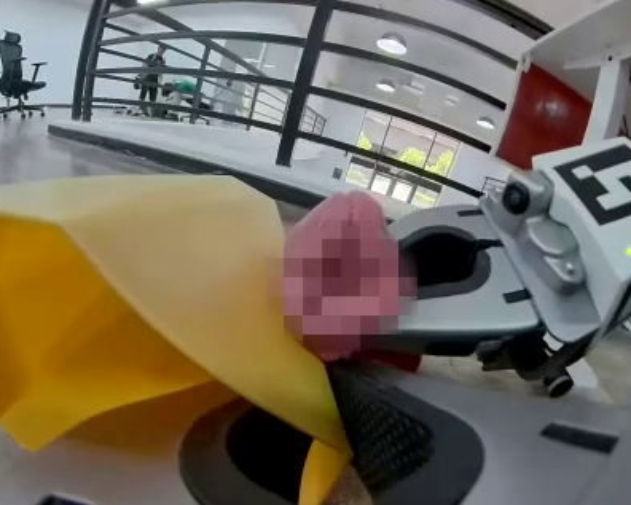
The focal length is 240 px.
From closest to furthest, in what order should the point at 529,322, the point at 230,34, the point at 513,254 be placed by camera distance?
the point at 529,322, the point at 513,254, the point at 230,34

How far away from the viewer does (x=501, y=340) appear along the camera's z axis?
90 mm

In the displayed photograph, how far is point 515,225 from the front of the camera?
107mm

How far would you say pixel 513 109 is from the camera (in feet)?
1.824

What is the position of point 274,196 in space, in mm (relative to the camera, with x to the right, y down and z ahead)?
(-146, -200, 843)

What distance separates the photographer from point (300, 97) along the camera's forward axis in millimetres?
807

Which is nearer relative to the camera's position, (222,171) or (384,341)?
(384,341)

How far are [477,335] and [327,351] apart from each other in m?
0.068

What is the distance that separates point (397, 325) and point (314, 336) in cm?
4.1

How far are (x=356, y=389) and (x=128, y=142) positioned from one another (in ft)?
4.314

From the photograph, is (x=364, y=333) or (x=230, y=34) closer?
(x=364, y=333)

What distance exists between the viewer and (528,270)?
9.6 centimetres

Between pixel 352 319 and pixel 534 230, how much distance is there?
10.4cm

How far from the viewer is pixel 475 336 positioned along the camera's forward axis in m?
0.094

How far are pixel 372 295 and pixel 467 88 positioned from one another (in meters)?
0.990

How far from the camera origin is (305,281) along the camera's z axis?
0.305ft

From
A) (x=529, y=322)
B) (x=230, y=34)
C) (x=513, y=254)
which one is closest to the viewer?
(x=529, y=322)

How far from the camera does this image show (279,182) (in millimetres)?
822

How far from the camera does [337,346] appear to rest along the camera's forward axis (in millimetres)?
90

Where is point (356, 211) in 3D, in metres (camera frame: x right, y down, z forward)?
(0.016, -0.017, 0.094)

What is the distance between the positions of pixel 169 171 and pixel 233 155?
267 mm

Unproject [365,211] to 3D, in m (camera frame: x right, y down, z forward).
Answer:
(0.020, -0.017, 0.094)

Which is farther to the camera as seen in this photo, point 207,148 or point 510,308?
point 207,148
